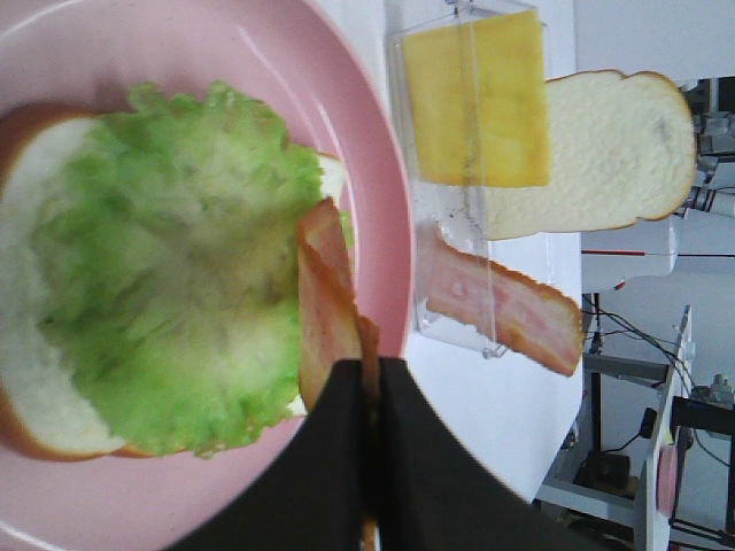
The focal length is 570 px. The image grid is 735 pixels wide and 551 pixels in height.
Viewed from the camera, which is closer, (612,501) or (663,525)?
(663,525)

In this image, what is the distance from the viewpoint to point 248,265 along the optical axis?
184 mm

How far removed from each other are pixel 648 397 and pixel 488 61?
3783mm

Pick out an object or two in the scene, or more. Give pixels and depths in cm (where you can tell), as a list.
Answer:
- lettuce (173, 277): 16.1 cm
- bacon (324, 293)

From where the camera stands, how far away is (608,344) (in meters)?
3.371

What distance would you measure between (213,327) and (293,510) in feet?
0.373

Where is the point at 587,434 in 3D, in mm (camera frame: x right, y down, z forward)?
(1425, 1183, 3668)

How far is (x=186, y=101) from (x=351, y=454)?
0.123 m

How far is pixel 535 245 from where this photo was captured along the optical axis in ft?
1.377

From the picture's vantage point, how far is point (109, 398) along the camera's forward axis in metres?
0.148

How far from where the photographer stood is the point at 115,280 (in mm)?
146

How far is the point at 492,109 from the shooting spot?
280 mm

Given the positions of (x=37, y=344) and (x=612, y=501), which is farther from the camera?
(x=612, y=501)

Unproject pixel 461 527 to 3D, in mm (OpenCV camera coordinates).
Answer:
(11, 30, 63)

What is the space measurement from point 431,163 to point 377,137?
71mm

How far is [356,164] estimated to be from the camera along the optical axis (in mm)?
253

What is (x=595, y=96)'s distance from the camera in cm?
36.0

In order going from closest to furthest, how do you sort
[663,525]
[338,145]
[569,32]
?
[338,145] < [569,32] < [663,525]
